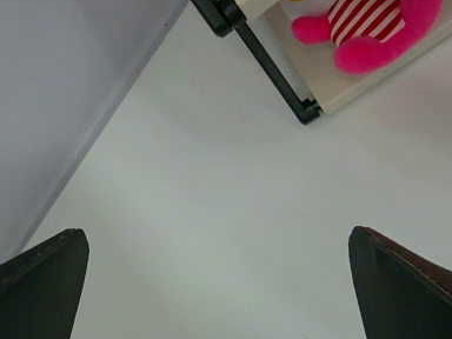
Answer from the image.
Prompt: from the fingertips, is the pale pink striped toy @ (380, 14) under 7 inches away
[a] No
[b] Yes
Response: a

